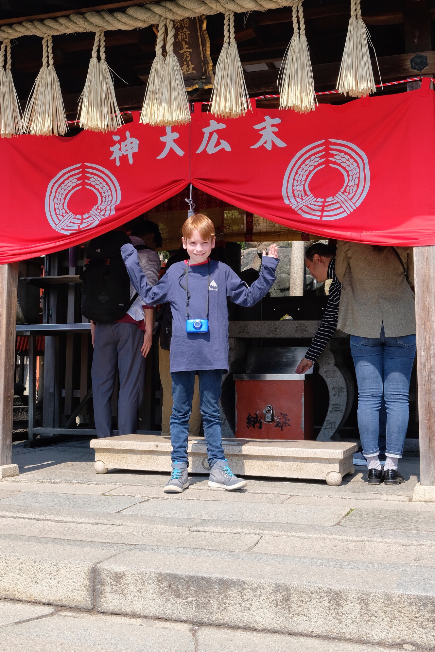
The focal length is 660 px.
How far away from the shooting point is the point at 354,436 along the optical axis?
7216 millimetres

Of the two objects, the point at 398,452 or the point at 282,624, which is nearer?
the point at 282,624

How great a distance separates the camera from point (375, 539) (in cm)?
333

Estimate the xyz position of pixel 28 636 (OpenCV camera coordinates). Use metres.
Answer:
(-0.81, 1.33, 2.88)

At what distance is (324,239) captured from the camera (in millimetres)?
8856

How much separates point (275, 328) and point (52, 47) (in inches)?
133

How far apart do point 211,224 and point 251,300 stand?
627 millimetres

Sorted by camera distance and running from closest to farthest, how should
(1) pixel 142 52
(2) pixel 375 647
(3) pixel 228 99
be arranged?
(2) pixel 375 647 < (3) pixel 228 99 < (1) pixel 142 52

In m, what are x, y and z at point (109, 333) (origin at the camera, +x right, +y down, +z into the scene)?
(-1.01, 0.06, 6.18)

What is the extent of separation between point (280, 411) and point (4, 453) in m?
2.54

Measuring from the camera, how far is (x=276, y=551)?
3267 millimetres

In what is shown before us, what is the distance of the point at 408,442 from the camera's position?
21.2 feet

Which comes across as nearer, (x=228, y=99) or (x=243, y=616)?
(x=243, y=616)

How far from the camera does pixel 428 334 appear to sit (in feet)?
14.5

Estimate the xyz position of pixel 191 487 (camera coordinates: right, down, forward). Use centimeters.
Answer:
(-19, 118, 488)

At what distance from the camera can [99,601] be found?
3111mm

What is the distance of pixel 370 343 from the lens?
16.1 feet

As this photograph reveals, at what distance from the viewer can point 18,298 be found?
7.23 m

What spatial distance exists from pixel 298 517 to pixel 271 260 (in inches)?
68.8

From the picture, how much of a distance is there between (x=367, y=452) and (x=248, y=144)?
8.04ft

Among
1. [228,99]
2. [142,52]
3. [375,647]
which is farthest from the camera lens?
[142,52]

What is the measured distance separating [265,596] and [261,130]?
10.9ft

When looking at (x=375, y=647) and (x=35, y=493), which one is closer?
(x=375, y=647)
